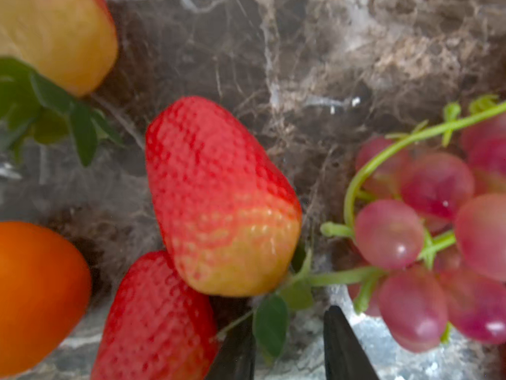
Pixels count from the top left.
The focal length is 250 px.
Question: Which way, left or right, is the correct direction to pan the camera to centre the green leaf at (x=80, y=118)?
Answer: Left

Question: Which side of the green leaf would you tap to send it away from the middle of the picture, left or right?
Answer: Right

